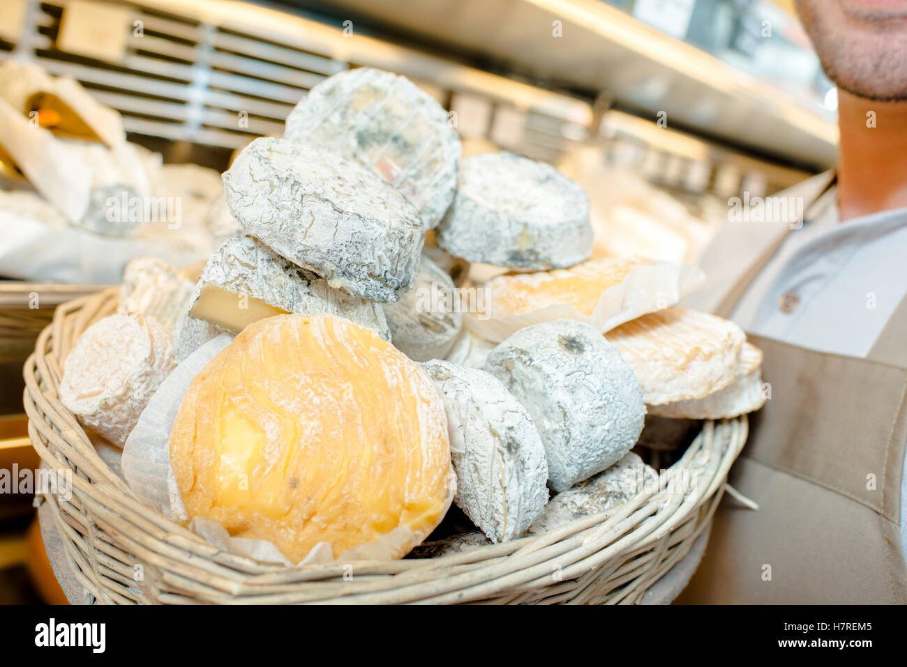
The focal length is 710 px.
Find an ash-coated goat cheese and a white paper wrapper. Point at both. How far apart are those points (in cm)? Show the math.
Ash-coated goat cheese: pixel (271, 290), depth ≈ 33.7 cm
White paper wrapper: pixel (158, 431), depth ≈ 33.3 cm
Difference in the image plane ≈ 8.4 cm
Depth difference = 33.7 − 33.3 = 0.4 cm
Straight-line distance = √(difference in the image plane² + depth difference²) = √(8.4² + 0.4²) = 8.4 cm
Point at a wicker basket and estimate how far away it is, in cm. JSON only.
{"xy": [481, 573], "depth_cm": 28.3}
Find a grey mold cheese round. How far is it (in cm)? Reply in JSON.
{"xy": [326, 217], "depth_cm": 31.6}
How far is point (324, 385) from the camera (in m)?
0.300
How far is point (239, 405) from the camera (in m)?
0.297
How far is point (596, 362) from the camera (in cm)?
36.7
